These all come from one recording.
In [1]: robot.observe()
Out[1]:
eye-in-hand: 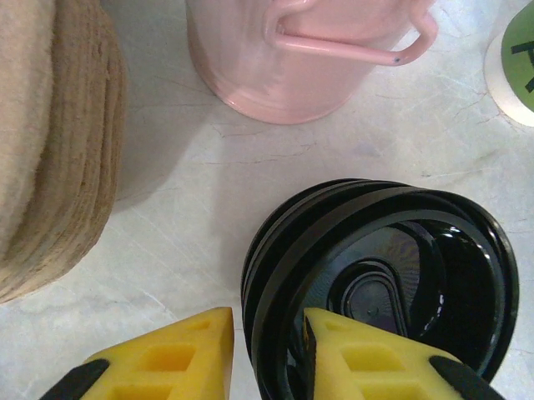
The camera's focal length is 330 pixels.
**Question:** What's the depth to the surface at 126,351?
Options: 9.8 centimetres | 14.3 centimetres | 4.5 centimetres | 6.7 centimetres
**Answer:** 6.7 centimetres

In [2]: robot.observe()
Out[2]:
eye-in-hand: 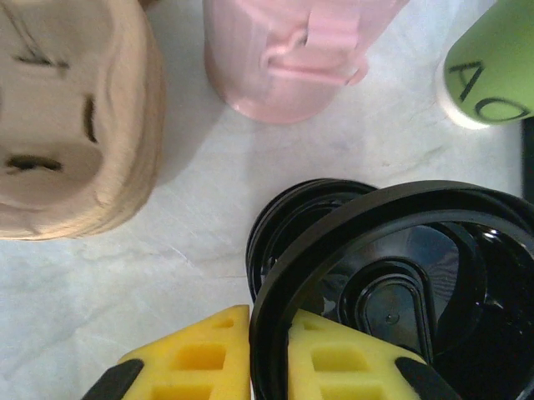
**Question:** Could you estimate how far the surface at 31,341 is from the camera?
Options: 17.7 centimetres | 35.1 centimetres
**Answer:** 17.7 centimetres

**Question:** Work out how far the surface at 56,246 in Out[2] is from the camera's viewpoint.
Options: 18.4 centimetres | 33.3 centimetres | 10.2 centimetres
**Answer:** 18.4 centimetres

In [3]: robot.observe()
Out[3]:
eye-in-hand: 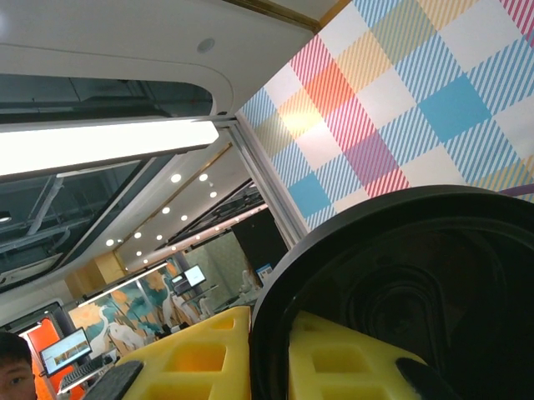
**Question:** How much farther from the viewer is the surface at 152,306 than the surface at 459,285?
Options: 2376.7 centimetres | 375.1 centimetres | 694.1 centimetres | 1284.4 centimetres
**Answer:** 375.1 centimetres

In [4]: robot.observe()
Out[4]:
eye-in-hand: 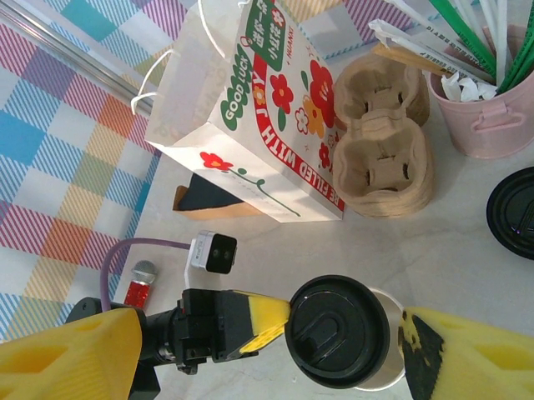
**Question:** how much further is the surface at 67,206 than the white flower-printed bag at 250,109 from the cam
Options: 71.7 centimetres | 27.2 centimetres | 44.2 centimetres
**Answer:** 44.2 centimetres

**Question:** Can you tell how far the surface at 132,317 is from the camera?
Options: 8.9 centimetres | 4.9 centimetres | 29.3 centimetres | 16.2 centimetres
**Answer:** 8.9 centimetres

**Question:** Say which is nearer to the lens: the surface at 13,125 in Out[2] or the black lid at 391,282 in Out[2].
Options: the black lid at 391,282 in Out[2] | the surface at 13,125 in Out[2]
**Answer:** the black lid at 391,282 in Out[2]

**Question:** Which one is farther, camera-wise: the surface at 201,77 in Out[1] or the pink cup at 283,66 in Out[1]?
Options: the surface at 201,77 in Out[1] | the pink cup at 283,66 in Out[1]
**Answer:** the surface at 201,77 in Out[1]

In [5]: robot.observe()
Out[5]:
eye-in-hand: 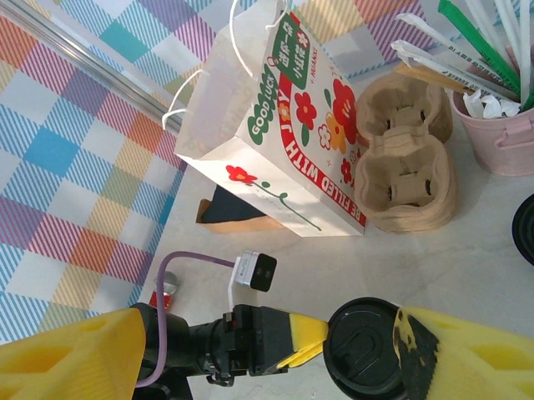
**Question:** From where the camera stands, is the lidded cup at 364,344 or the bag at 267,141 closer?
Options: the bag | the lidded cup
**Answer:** the lidded cup

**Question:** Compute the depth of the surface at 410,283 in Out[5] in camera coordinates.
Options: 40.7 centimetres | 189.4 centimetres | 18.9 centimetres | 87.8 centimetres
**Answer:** 40.7 centimetres

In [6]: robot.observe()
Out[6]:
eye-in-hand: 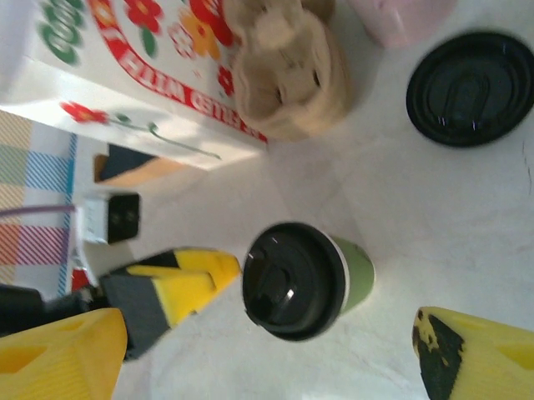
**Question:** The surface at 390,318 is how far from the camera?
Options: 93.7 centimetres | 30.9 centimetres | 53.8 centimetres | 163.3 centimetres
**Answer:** 30.9 centimetres

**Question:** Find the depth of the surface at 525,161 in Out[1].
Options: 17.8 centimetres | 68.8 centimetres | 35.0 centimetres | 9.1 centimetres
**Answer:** 17.8 centimetres

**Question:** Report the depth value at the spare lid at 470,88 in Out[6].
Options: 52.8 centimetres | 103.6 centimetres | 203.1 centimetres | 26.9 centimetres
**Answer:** 26.9 centimetres

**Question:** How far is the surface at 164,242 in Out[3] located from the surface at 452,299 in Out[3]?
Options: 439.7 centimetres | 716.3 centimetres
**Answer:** 439.7 centimetres

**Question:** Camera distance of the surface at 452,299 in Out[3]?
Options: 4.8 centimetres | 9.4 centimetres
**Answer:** 9.4 centimetres

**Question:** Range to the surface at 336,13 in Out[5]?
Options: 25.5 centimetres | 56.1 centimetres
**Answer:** 56.1 centimetres

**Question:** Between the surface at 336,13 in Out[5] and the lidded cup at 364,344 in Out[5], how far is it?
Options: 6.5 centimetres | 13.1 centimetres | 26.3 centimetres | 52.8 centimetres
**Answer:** 52.8 centimetres

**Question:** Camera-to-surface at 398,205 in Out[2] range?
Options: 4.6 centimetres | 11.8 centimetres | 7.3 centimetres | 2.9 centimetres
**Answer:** 7.3 centimetres

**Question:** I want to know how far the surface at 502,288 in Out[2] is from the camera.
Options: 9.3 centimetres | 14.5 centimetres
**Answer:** 9.3 centimetres

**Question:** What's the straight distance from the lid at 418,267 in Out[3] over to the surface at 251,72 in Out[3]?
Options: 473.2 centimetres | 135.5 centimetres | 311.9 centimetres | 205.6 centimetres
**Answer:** 311.9 centimetres

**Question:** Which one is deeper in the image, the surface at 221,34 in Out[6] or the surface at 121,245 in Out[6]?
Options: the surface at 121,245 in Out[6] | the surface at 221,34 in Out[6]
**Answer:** the surface at 221,34 in Out[6]

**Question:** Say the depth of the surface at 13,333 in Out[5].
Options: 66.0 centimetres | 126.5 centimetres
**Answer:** 66.0 centimetres

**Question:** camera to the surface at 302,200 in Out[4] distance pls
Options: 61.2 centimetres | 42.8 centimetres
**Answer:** 42.8 centimetres

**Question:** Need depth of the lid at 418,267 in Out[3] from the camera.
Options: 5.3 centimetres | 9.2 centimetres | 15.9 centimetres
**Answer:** 9.2 centimetres

